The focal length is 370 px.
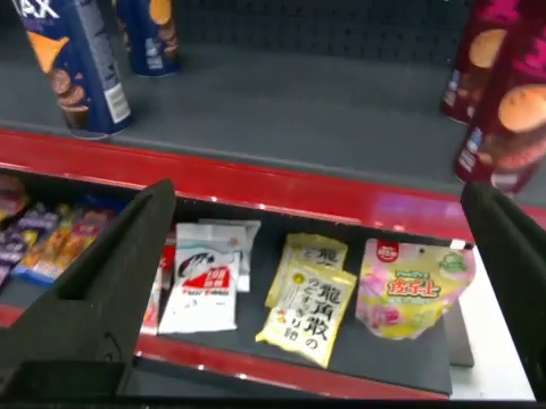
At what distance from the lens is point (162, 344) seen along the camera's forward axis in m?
0.680

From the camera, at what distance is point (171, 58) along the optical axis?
19.45 inches

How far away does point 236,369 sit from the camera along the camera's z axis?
66.5cm

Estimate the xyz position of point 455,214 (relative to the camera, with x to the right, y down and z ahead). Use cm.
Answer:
(16.3, 0.9, 32.9)

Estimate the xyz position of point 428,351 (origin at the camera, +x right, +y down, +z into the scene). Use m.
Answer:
(0.280, 0.267, 0.665)

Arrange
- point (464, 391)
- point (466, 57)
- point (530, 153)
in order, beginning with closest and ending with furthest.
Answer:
point (530, 153) < point (466, 57) < point (464, 391)

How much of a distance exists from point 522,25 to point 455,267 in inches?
15.66

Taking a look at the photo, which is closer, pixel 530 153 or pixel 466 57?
pixel 530 153

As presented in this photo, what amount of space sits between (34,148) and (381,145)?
360 millimetres

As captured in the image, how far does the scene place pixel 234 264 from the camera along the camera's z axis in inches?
28.78

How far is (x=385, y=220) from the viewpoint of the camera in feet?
1.125

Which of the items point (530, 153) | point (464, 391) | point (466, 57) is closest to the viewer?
point (530, 153)

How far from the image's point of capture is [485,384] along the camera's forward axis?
43.59 inches

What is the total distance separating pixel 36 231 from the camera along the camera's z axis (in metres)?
0.845

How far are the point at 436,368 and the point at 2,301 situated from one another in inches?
31.93

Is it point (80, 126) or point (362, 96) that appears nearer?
point (80, 126)

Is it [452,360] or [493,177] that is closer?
[493,177]

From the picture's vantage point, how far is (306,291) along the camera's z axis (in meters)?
0.712

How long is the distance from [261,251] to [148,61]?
458 mm

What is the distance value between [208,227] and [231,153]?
43.8 cm

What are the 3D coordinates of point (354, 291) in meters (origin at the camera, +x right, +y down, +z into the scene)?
(0.163, 0.174, 0.744)

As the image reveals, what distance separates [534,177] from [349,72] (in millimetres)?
282

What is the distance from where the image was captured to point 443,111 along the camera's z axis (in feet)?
1.419
